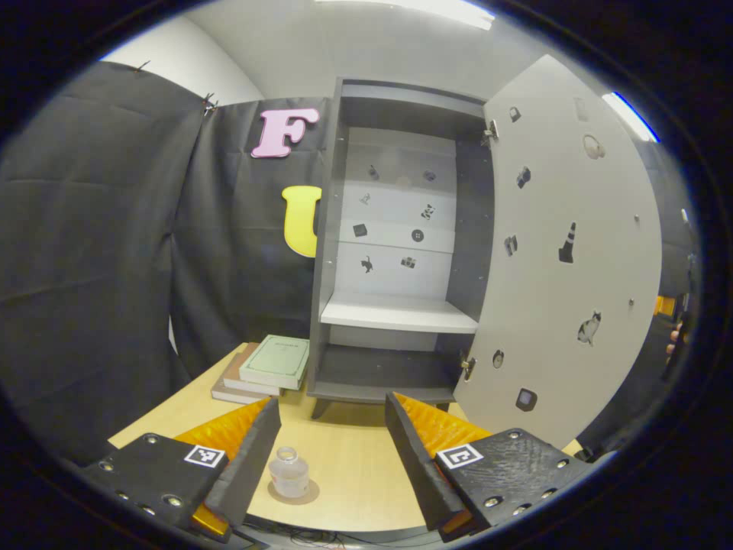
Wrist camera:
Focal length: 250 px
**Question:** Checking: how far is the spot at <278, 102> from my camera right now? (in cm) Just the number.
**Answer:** 88.0

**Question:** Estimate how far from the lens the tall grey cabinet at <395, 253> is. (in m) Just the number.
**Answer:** 0.775

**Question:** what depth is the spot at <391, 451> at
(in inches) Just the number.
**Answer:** 18.1

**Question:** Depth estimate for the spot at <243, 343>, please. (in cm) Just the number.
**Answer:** 95.7

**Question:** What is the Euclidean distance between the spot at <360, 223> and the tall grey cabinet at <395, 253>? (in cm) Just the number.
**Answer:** 15.7

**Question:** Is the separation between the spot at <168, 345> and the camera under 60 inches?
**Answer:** Yes

